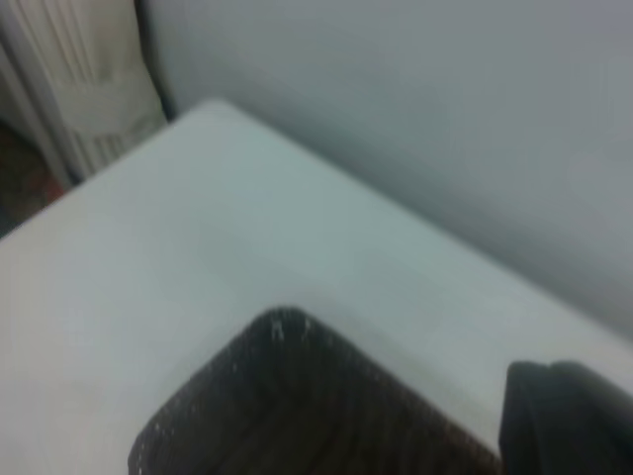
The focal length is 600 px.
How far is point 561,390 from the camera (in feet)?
0.343

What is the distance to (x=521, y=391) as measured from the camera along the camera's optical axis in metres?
0.106

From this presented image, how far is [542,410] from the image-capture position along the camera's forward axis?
0.313 ft

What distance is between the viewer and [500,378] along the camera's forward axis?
588 mm

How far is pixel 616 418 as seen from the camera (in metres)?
0.094

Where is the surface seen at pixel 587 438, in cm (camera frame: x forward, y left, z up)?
(8.4, -3.8, -2.7)

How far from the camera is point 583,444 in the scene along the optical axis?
0.266 ft

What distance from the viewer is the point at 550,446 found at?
0.080m

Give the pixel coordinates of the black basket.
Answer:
[287, 406]

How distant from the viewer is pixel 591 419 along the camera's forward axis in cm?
9.7
